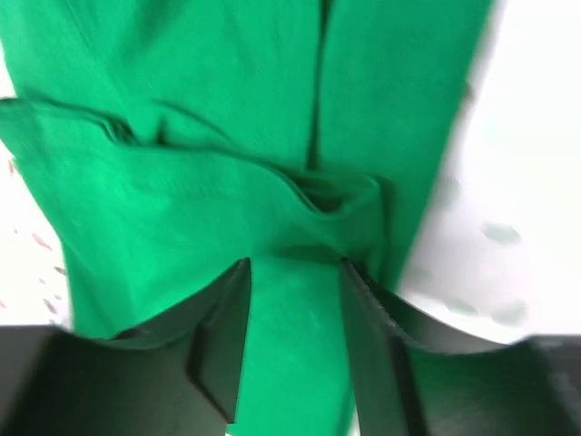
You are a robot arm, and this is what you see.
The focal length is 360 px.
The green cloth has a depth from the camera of 16.3 centimeters.
